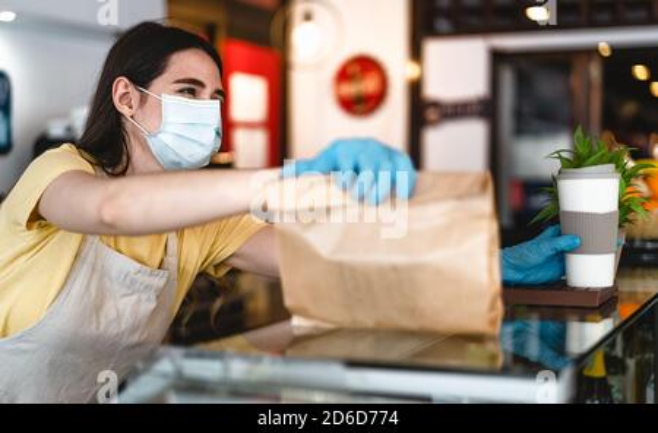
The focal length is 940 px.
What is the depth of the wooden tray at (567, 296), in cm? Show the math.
Edges: (502, 291), (614, 296)
Actual size ≈ 20.5 cm
Size in the image = √((614 - 502)² + (296 - 291)²) = 112 px
Depth = focal length × actual size / size in the image = 940 × 20.5 / 112 = 172.1 cm
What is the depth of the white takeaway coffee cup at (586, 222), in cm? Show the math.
Edges: (590, 166), (590, 288)
Actual size ≈ 22.2 cm
Size in the image = 288 - 166 = 122 px
Depth = focal length × actual size / size in the image = 940 × 22.2 / 122 = 171.0 cm
